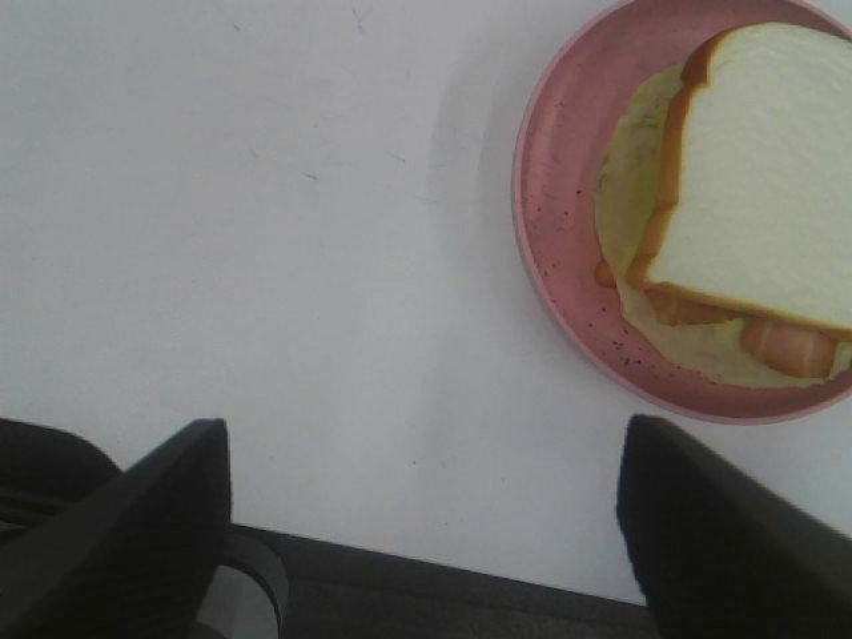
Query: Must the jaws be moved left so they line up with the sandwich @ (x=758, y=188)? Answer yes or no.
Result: No
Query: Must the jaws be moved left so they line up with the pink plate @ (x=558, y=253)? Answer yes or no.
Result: No
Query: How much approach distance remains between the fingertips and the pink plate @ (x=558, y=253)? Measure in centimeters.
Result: 20.5 cm
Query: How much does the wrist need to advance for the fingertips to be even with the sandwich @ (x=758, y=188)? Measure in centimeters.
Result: 18.1 cm
